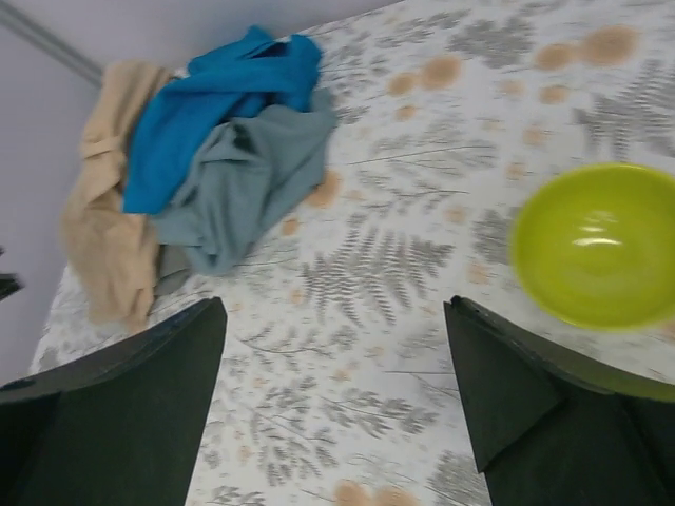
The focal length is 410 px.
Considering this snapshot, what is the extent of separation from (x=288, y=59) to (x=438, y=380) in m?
0.373

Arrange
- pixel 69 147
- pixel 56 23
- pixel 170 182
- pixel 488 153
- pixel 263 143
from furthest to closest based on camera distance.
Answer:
pixel 69 147 > pixel 56 23 > pixel 263 143 > pixel 170 182 > pixel 488 153

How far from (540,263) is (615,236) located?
5.2 cm

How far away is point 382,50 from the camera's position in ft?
1.535

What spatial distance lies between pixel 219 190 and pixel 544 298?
305 millimetres

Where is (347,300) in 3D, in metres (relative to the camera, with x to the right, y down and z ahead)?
(0.008, 0.041, 0.395)

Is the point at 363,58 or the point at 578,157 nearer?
the point at 578,157

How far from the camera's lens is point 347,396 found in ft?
1.204

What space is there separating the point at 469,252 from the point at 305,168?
20.1 centimetres

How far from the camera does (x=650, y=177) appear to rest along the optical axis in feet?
0.830

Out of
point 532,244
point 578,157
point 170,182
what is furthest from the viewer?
point 170,182

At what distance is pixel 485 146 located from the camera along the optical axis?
1.224 ft

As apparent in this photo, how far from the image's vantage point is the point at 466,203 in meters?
0.365

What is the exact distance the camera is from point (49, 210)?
690 millimetres

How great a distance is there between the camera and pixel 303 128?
44.9cm

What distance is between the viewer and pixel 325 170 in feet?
1.497

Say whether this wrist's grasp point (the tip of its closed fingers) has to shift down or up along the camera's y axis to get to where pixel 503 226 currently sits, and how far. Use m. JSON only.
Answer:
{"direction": "up", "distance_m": 0.045}

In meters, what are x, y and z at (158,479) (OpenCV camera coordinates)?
(-0.042, 0.052, 0.095)

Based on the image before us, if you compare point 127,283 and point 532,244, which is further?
point 127,283

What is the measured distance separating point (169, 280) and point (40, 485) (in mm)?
462

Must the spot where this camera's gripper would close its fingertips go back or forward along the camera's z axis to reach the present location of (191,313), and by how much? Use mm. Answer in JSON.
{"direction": "back", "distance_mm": 27}

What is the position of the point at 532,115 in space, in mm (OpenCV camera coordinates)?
(171, -126, 360)

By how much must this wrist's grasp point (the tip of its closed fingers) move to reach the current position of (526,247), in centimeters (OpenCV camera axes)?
(13.3, -2.6, 13.8)

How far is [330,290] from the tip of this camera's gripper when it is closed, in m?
0.259

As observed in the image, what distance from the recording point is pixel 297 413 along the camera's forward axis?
0.386 m

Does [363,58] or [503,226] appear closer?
[503,226]

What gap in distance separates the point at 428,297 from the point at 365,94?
0.247 m
